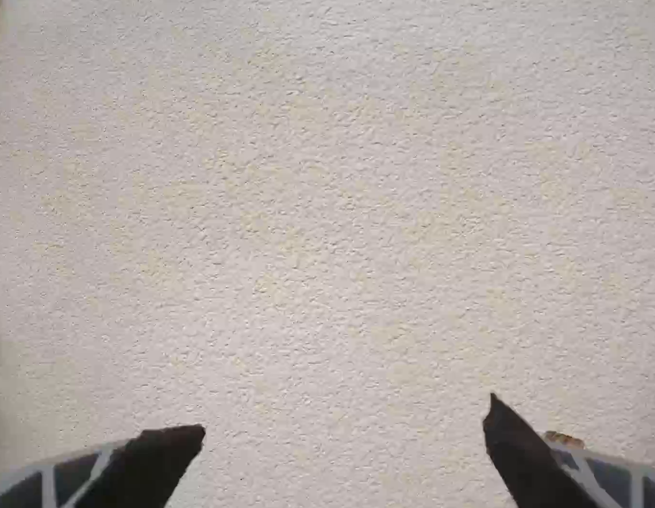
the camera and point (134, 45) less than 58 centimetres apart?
Yes.
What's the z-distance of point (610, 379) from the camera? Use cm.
24.8 centimetres.
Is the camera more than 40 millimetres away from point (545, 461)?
Yes.
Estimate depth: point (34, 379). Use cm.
37.7 centimetres.
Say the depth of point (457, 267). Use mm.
282 millimetres.
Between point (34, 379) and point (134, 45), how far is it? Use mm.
290 millimetres.
